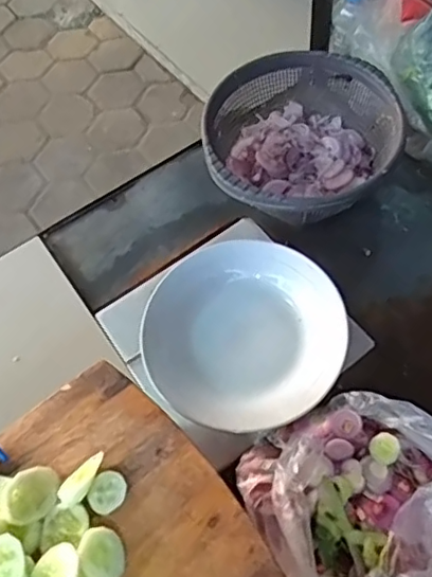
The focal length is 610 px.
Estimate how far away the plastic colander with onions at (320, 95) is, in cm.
79.4
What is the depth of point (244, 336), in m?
0.66
